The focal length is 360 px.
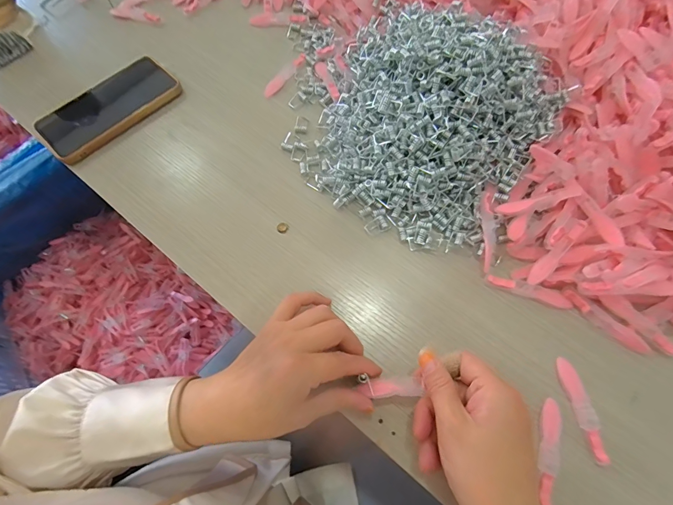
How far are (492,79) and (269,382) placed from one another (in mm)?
334

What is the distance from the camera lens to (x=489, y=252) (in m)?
0.336

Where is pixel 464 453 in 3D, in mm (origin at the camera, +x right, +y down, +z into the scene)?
(80, 125, 222)

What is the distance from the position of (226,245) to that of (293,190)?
9.1 centimetres

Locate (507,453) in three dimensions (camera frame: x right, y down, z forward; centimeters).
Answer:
(10.4, 12.2, 21.8)

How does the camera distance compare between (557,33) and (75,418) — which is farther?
(557,33)

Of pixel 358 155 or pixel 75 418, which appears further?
pixel 358 155

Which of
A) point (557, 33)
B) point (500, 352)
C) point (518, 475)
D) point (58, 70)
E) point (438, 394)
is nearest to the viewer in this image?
point (518, 475)

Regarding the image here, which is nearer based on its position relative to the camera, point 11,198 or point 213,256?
point 213,256

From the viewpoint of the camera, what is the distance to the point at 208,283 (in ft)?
1.114

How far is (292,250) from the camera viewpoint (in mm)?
350

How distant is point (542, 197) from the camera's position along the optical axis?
336 millimetres

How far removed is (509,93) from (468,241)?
6.07 inches

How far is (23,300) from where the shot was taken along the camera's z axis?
85.3 centimetres

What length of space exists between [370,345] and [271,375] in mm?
102

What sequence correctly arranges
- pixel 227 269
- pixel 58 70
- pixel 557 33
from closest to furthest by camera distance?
1. pixel 227 269
2. pixel 557 33
3. pixel 58 70

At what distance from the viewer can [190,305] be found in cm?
80.6

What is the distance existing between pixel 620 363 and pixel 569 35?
0.351m

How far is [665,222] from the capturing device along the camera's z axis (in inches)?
12.68

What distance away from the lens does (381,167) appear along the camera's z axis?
36.3 cm

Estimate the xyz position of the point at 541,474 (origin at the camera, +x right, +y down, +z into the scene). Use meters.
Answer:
(0.156, 0.168, 0.271)

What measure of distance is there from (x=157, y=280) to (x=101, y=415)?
25.30 inches

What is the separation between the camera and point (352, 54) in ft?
1.371
